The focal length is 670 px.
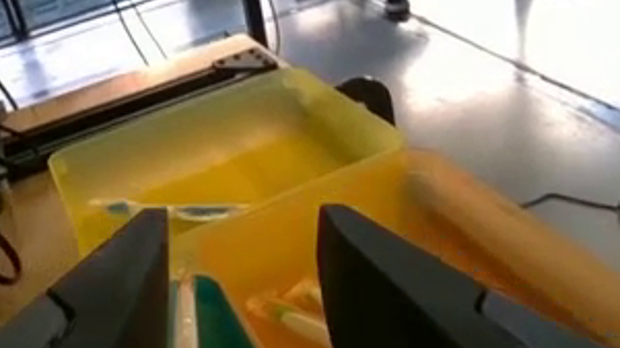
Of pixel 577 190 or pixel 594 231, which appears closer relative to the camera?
pixel 594 231

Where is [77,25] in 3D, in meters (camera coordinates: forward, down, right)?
(3.473, -0.814, -1.276)

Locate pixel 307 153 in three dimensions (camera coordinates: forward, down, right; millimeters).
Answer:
(637, -20, -4)

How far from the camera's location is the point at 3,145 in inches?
27.11

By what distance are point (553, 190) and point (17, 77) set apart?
7.666ft

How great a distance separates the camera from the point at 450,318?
0.236 ft

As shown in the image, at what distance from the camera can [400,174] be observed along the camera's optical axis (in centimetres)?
51.2

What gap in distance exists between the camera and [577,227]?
1817mm

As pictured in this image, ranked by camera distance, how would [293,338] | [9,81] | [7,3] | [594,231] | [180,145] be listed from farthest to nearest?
[7,3] → [9,81] → [594,231] → [180,145] → [293,338]

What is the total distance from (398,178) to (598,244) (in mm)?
1400

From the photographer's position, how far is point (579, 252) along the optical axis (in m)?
0.430

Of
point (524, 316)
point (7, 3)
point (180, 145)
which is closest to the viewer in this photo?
point (524, 316)

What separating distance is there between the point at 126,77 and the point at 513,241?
53.7cm

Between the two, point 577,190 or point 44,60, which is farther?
point 44,60

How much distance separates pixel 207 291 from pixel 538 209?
162.9 centimetres

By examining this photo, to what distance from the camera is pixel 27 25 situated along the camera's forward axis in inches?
134.38

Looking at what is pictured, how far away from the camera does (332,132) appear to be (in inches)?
24.46

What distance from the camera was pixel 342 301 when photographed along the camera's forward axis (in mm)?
95

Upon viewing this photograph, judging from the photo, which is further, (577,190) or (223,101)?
(577,190)

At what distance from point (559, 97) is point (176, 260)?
6.955 ft

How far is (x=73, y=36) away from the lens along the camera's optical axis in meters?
3.364

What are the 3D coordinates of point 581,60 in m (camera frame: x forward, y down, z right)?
(2.509, -0.405, 0.935)

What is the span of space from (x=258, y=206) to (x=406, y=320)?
391mm
